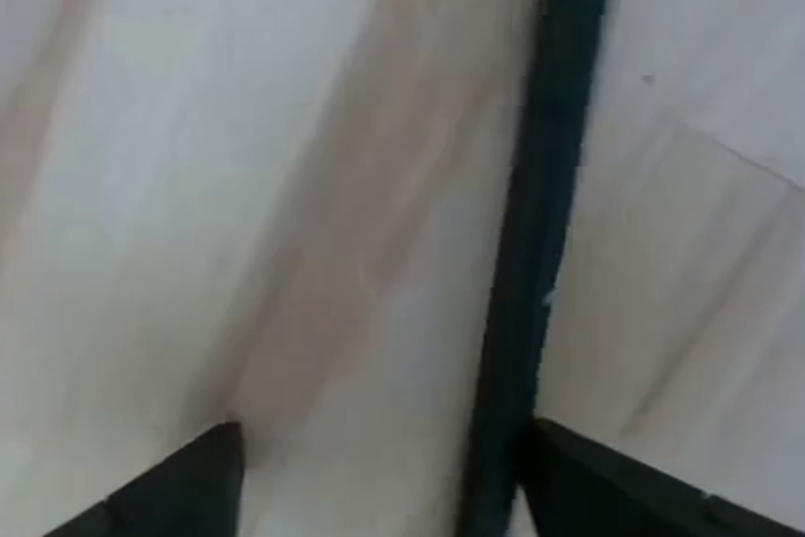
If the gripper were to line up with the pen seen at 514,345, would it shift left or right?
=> right
